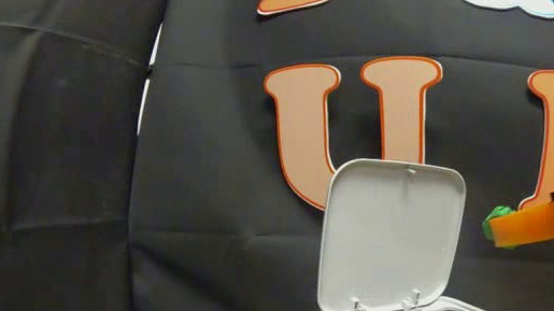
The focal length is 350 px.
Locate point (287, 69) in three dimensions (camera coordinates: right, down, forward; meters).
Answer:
(0.014, -0.196, 0.671)

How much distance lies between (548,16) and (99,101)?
919 mm

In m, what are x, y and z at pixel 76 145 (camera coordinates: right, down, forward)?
(-0.403, -0.047, 0.610)

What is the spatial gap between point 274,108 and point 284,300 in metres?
0.46

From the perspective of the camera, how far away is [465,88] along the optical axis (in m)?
0.53

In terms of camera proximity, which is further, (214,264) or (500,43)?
(214,264)

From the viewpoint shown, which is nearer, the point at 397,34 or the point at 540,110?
the point at 540,110

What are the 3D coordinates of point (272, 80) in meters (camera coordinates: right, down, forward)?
(-0.014, -0.174, 0.687)

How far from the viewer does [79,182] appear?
611mm

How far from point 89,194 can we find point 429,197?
62.4 centimetres

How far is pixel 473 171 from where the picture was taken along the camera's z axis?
1.688 feet

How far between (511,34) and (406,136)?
32.7 cm

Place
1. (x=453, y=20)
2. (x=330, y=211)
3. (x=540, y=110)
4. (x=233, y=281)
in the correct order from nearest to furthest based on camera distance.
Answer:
(x=330, y=211)
(x=540, y=110)
(x=453, y=20)
(x=233, y=281)

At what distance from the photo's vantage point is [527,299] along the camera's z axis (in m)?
0.45

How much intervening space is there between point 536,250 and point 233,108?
671 mm

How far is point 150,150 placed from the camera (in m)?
0.73

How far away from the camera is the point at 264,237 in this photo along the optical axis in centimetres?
67.7

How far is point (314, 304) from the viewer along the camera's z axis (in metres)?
0.65

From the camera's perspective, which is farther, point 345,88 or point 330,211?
point 345,88

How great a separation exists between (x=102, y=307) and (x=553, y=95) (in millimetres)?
993

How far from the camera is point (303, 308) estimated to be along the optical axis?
2.169 feet

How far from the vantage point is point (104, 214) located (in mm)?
663

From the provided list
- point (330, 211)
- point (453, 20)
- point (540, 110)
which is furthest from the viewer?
point (453, 20)
